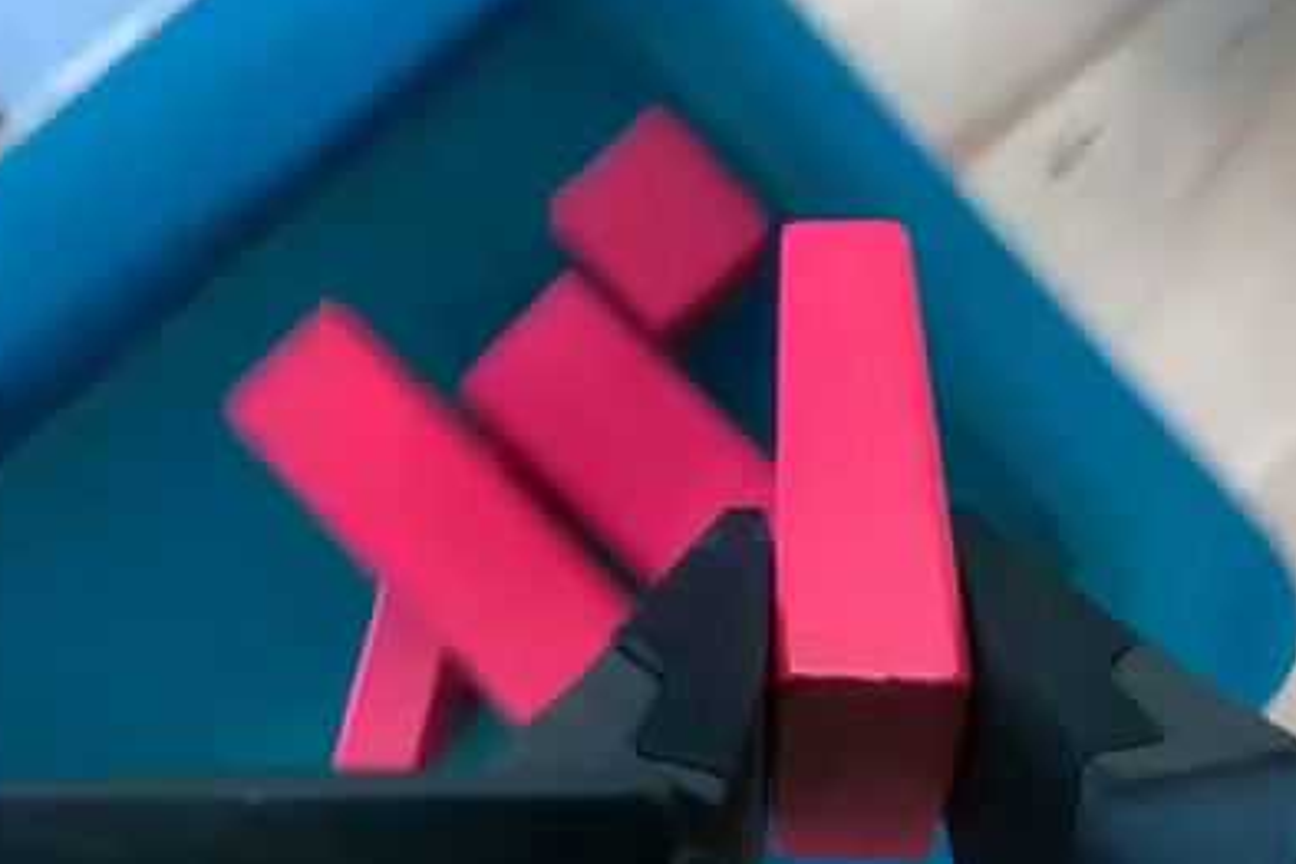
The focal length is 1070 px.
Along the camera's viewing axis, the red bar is 90 millimetres out.
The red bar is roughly 14 millimetres across.
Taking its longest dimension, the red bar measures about 62 millimetres.
